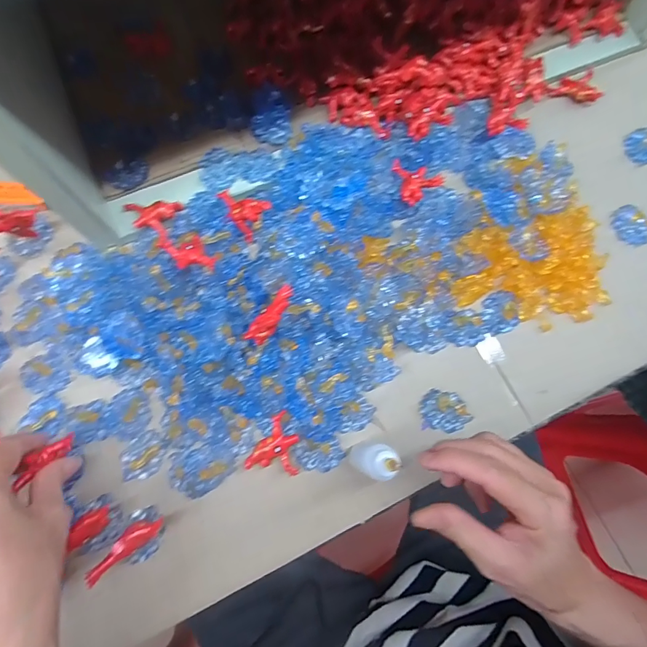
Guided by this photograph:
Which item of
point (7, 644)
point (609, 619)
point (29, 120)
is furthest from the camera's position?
point (29, 120)

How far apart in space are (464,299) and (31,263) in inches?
15.09

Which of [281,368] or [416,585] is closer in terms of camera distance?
[281,368]

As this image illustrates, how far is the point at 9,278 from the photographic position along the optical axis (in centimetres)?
35.8

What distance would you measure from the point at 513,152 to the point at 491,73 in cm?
7.9

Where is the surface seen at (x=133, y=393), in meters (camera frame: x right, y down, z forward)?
(-0.151, 0.056, 0.324)

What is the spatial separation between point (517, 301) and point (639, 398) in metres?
0.38

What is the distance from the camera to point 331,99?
0.37m

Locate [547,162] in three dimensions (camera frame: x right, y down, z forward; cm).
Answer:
(20.9, -15.0, 37.9)

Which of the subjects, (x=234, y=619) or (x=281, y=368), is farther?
(x=234, y=619)

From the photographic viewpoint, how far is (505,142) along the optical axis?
386 mm

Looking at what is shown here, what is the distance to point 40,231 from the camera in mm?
363

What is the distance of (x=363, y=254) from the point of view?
339mm

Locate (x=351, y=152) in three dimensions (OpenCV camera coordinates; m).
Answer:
(0.025, -0.154, 0.369)

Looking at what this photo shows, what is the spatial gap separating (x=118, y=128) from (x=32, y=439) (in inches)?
10.58

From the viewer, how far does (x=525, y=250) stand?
34.6 cm

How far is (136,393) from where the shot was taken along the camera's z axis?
1.065 ft

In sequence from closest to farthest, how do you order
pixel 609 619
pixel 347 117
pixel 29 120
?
pixel 609 619, pixel 347 117, pixel 29 120

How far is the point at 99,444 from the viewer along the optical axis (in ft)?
1.05

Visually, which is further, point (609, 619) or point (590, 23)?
point (590, 23)

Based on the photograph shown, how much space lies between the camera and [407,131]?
375 millimetres

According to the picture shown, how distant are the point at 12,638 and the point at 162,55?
17.72 inches

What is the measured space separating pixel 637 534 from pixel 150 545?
1.09 meters
